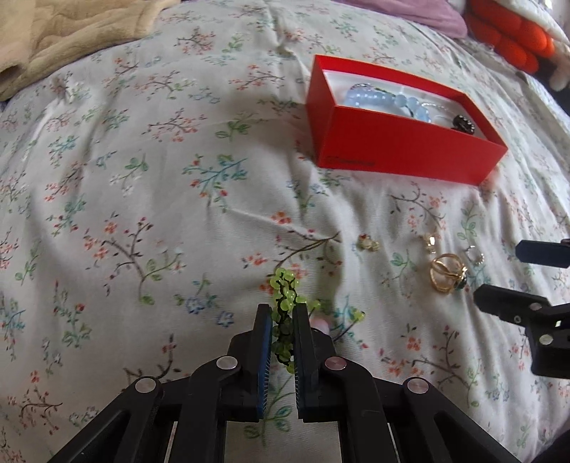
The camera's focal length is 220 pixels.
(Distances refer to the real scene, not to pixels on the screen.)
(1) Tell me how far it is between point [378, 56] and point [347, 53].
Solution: Approximately 5.6 cm
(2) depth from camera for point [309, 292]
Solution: Approximately 14.7 cm
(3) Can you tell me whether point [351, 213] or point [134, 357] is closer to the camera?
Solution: Point [134, 357]
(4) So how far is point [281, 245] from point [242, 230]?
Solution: Approximately 2.6 cm
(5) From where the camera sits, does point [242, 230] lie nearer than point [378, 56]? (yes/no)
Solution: Yes
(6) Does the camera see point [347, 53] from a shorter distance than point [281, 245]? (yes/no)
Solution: No
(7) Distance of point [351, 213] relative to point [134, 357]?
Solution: Approximately 16.7 cm
